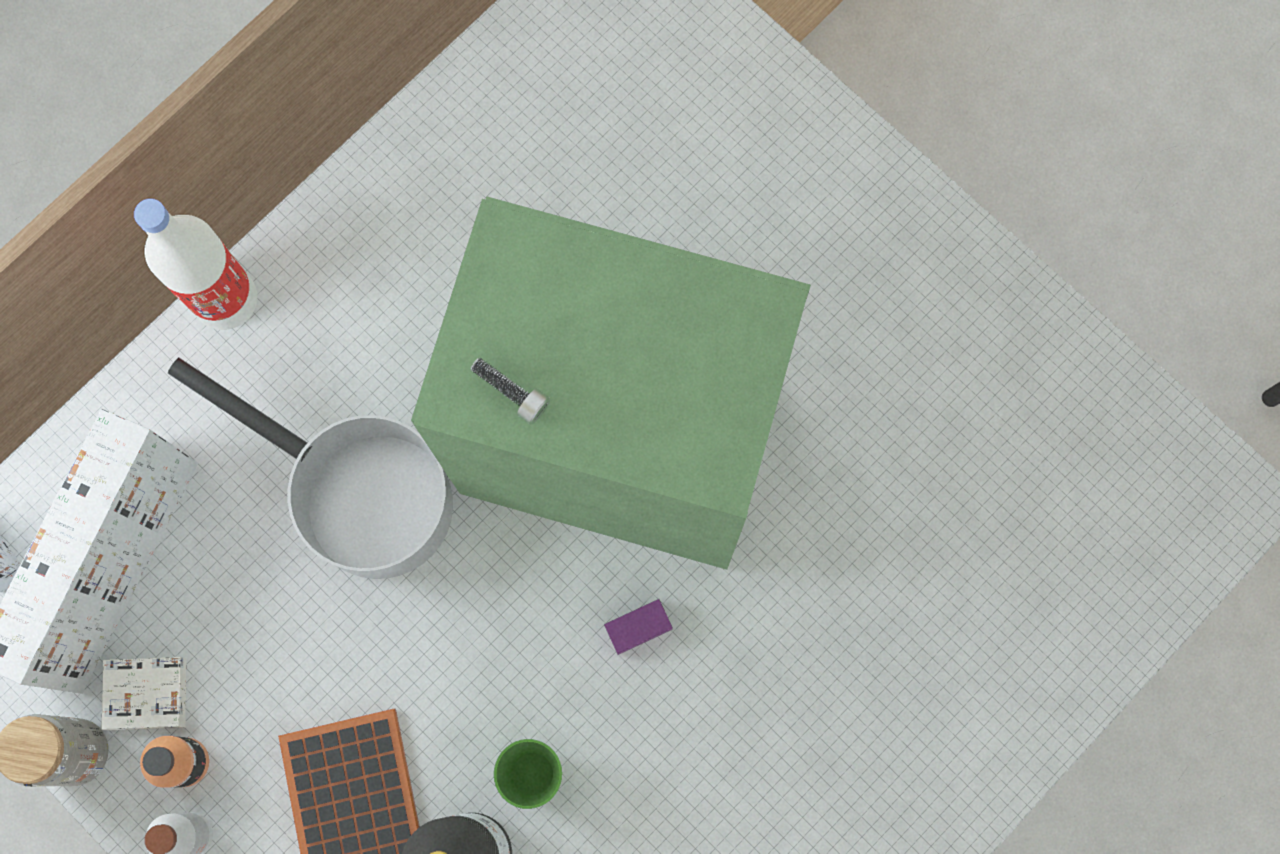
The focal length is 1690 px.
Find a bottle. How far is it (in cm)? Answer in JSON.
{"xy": [174, 762], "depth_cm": 176.1}
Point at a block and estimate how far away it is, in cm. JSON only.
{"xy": [638, 626], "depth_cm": 185.4}
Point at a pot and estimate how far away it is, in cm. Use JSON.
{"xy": [352, 485], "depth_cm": 191.2}
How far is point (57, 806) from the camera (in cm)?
244.3
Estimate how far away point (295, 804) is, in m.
1.831
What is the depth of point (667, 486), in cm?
152.5
